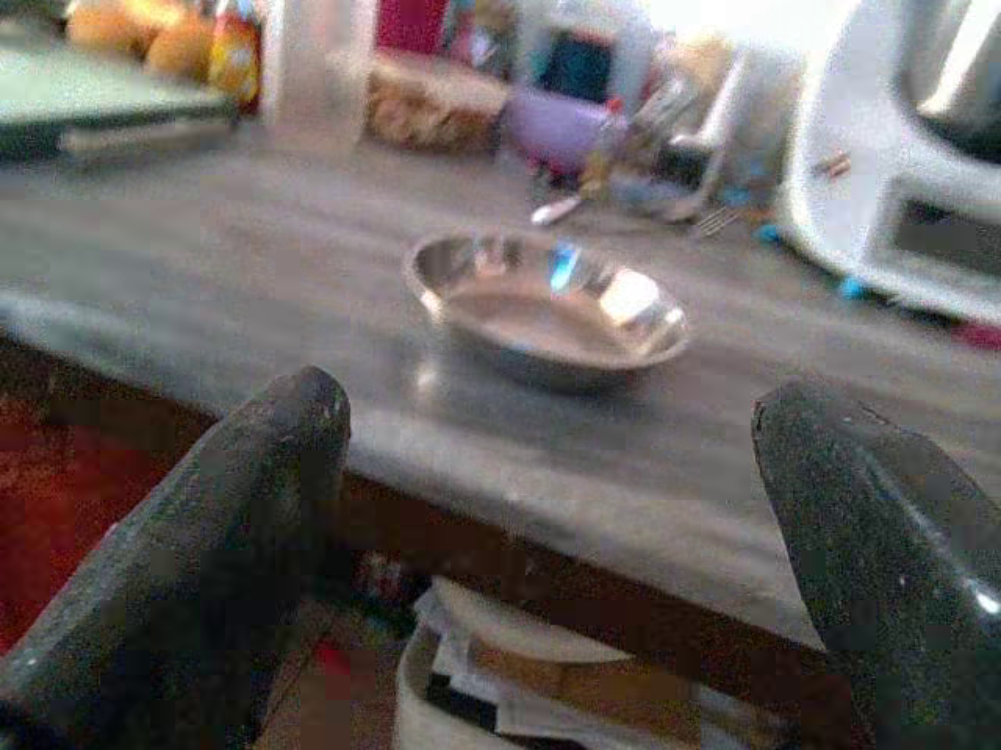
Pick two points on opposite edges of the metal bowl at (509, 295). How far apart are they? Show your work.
Actual size ≈ 12.7 cm
Endpoints: (412, 253), (664, 362)
Size in pixels = √((664 − 412)² + (362 − 253)²) = 275 px
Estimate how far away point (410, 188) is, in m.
0.490
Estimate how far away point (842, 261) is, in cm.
51.4
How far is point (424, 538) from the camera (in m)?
0.220
